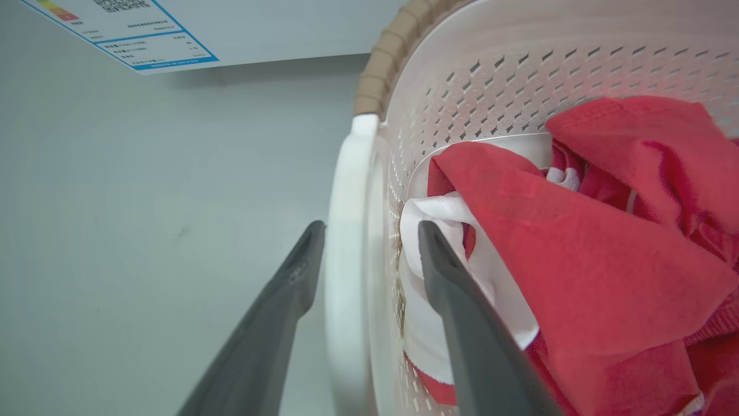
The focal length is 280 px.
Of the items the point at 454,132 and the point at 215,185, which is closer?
the point at 454,132

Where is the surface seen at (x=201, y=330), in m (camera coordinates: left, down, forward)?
(0.147, 0.096, 0.240)

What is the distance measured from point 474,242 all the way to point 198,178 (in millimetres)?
234

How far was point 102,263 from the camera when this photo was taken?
244 millimetres

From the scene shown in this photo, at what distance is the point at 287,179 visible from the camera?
24.6 cm

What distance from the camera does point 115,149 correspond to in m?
0.25

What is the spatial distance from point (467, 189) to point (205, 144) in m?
0.23

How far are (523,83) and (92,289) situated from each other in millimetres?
378

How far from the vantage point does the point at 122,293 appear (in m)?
0.24

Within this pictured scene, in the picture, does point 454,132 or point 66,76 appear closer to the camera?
point 454,132

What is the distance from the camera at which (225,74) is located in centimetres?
24.9

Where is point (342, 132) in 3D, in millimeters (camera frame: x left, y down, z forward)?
(24, -77, 247)

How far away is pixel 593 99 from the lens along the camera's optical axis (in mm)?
177

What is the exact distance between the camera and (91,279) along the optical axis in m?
0.24

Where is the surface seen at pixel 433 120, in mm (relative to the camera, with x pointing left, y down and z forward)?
(-39, -61, 172)

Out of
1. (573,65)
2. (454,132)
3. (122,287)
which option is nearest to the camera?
(573,65)

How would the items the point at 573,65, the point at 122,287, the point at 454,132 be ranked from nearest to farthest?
the point at 573,65 < the point at 454,132 < the point at 122,287

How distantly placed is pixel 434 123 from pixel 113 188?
11.17 inches

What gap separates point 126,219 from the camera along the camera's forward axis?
24.5cm

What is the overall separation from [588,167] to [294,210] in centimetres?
21.6

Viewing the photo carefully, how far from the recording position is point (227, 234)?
0.24 meters

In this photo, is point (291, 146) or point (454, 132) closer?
point (454, 132)

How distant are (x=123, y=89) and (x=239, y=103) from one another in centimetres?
11.2
